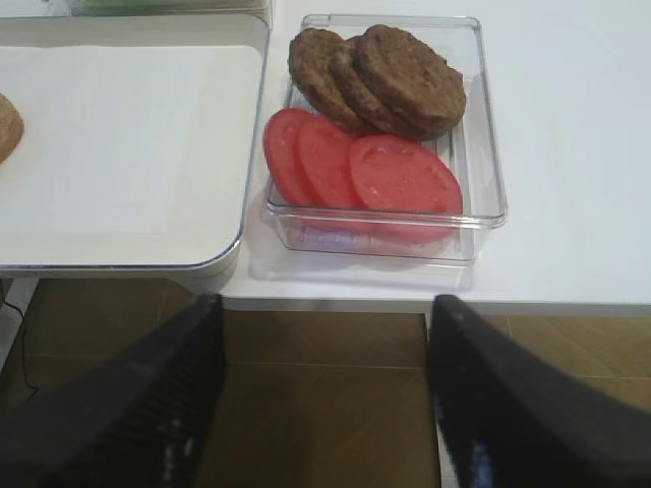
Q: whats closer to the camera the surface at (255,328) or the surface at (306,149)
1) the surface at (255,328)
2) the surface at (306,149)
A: 2
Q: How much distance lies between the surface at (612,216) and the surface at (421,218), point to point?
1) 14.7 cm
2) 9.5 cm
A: 1
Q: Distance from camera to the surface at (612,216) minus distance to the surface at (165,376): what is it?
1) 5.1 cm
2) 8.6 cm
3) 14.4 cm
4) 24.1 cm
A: 4
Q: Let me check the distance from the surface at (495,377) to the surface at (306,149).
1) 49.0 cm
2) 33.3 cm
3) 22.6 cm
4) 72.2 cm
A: 3
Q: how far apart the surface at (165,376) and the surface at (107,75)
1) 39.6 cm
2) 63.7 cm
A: 1
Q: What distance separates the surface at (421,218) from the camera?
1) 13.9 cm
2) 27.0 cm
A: 2
